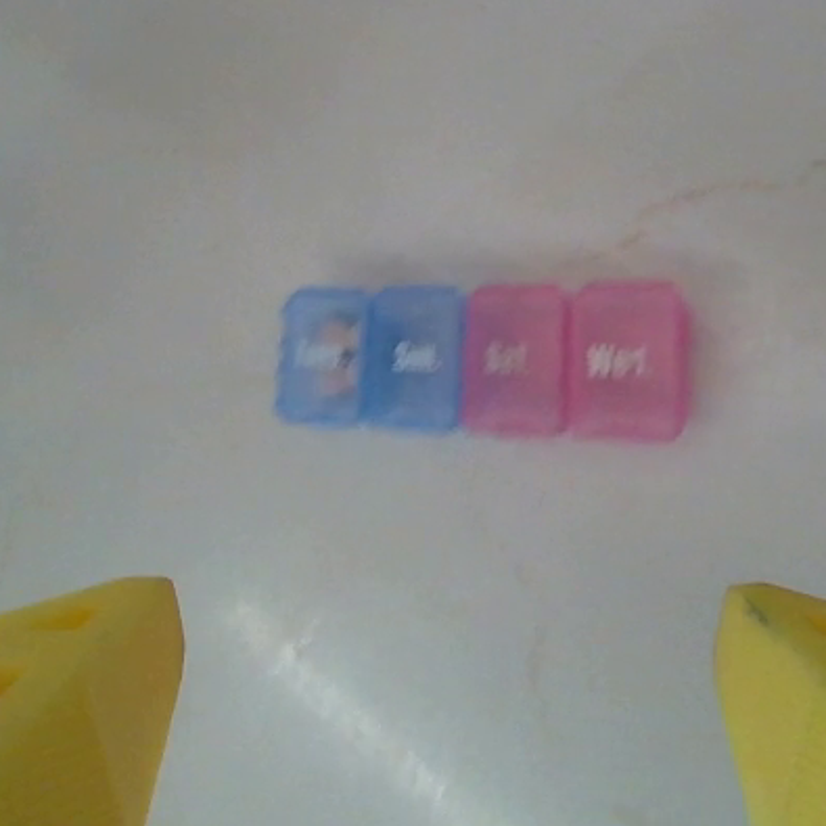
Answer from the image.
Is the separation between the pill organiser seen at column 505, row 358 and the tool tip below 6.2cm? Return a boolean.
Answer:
False
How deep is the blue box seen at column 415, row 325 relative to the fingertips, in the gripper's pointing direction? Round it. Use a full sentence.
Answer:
The remaining forward travel before the fingers are even with the blue box seen at column 415, row 325 is 0.13m.
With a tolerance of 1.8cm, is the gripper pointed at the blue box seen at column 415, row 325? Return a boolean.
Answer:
False
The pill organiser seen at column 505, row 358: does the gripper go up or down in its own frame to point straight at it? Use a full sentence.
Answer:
In the tool frame, the vertical direction toward the pill organiser seen at column 505, row 358 is down.
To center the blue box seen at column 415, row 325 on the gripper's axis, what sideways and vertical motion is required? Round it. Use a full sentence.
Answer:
To line the gripper up with the blue box seen at column 415, row 325 in its own frame, it should move 0.01m left and 0.03m down.
